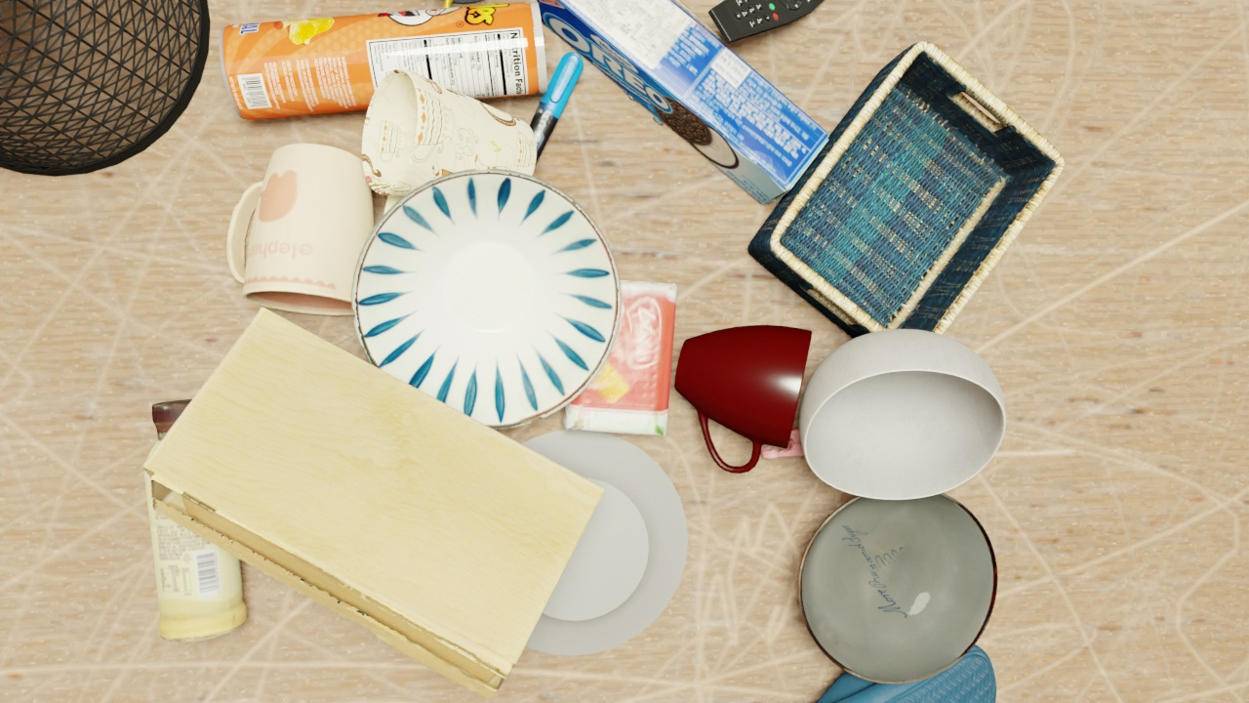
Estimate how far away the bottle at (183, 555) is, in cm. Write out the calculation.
Opposite edges: (181, 399), (204, 639)
Actual size ≈ 16.7 cm
Apparent size = sqrt((204 - 181)^2 + (639 - 399)^2) = 241 px
Focal length ≈ 900 px
Distance from the camera = focal length * actual size / apparent size = 900 * 16.7 / 241 = 62.4 cm
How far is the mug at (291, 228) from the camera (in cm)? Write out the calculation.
Opposite edges: (299, 143), (299, 313)
Actual size ≈ 11.7 cm
Apparent size = 313 - 143 = 170 px
Distance from the camera = focal length * actual size / apparent size = 900 * 11.7 / 170 = 61.9 cm
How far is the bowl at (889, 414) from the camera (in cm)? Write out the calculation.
Opposite edges: (799, 414), (1005, 414)
Actual size ≈ 14.2 cm
Apparent size = 1005 - 799 = 206 px
Distance from the camera = focal length * actual size / apparent size = 900 * 14.2 / 206 = 62.0 cm
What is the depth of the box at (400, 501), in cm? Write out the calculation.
Opposite edges: (190, 405), (549, 600)
Actual size ≈ 25.9 cm
Apparent size = sqrt((549 - 190)^2 + (600 - 405)^2) = 409 px
Distance from the camera = focal length * actual size / apparent size = 900 * 25.9 / 409 = 57.0 cm
